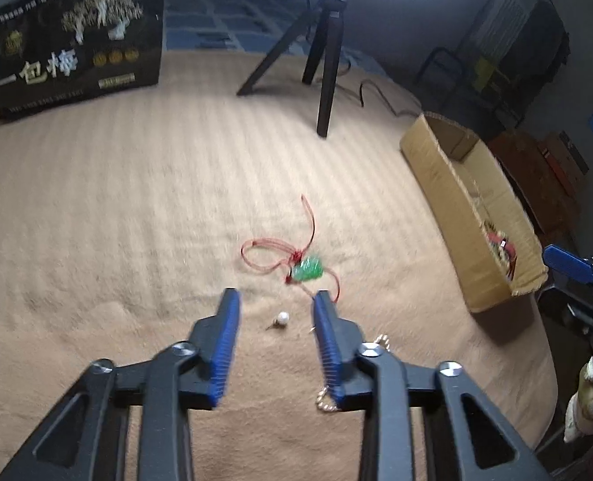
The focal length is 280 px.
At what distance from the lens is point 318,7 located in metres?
0.228

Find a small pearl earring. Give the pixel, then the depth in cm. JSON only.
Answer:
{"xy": [282, 318], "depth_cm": 18.9}

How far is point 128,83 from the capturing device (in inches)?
9.85

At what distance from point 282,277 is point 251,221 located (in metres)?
0.054

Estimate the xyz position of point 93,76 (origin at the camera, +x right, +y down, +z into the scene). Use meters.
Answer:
(-0.232, -0.189, 0.210)

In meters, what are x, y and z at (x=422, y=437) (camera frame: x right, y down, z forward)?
(0.113, 0.172, 0.175)

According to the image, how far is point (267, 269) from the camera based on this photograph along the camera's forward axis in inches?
8.22

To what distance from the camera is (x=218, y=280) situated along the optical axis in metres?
0.191

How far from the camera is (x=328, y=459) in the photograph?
0.149 m

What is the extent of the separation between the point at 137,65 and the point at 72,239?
0.224m

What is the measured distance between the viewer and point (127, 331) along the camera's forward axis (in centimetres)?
15.0

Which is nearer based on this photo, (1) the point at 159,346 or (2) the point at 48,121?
(1) the point at 159,346

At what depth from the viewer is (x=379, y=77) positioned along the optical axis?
1.690ft

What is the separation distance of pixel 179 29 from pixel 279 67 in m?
0.272

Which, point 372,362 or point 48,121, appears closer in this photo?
point 372,362

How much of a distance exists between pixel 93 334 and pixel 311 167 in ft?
0.822

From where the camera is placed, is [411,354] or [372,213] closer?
[411,354]

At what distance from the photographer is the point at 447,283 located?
0.268 meters

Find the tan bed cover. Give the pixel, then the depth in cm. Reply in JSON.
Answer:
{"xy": [94, 213], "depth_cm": 17.7}
